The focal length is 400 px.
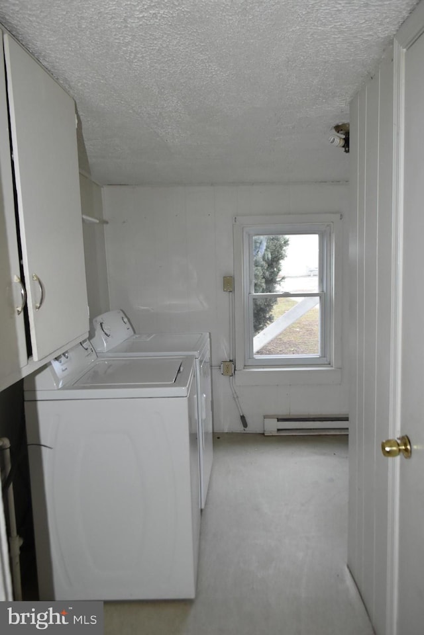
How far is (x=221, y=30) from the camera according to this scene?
1.05 m

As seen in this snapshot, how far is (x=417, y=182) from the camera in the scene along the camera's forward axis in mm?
1038

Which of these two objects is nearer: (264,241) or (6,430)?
(6,430)

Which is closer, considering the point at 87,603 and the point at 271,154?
the point at 87,603

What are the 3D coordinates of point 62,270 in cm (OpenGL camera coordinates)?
(-50, 16, -133)

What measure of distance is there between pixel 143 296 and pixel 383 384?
7.25ft

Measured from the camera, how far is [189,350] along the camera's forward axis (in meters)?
2.21

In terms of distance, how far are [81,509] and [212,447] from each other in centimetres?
130

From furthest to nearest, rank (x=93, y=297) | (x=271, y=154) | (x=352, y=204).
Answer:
(x=93, y=297) → (x=271, y=154) → (x=352, y=204)

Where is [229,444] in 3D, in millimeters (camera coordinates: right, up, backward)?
(137, -993, -3104)

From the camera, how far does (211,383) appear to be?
3.12 metres

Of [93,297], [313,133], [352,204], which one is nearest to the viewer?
[352,204]

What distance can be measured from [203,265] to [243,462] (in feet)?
4.94

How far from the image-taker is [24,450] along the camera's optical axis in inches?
72.9

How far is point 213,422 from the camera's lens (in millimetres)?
3291

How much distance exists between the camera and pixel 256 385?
321cm

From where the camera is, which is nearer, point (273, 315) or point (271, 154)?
point (271, 154)

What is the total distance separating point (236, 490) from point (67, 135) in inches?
84.4

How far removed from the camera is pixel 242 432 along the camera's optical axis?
3.29 m

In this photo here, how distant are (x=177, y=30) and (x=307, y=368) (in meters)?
2.59

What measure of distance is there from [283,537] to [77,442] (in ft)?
3.94

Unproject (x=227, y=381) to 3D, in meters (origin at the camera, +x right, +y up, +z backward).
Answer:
(0.13, -0.52, -3.22)

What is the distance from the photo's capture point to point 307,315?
3240mm
